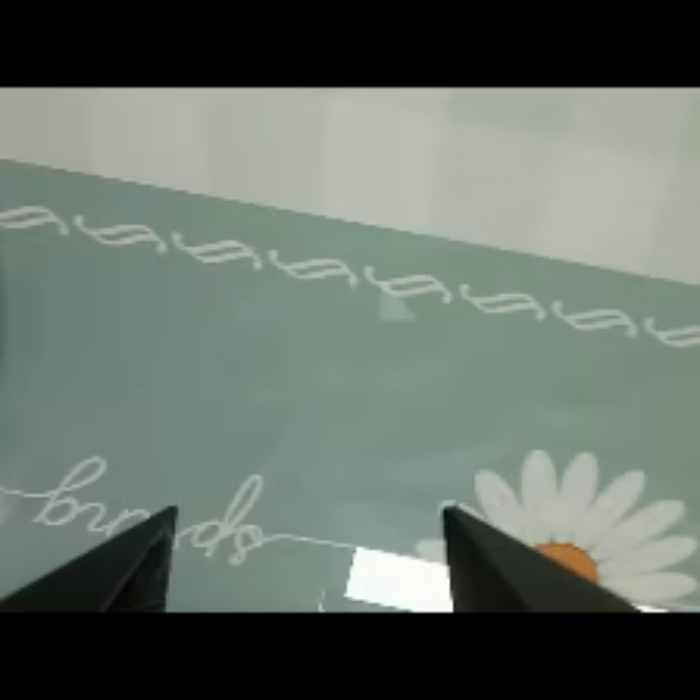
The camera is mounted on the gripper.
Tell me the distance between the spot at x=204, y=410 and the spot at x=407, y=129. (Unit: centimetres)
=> Approx. 13.1 centimetres
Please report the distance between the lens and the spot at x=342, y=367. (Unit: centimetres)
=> Approx. 28.0 centimetres
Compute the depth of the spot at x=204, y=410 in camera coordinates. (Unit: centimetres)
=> Approx. 28.8 centimetres
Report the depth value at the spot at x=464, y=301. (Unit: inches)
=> Approx. 10.6 inches
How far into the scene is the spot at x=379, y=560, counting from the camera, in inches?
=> Approx. 12.3 inches
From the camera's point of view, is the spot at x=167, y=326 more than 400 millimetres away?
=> No
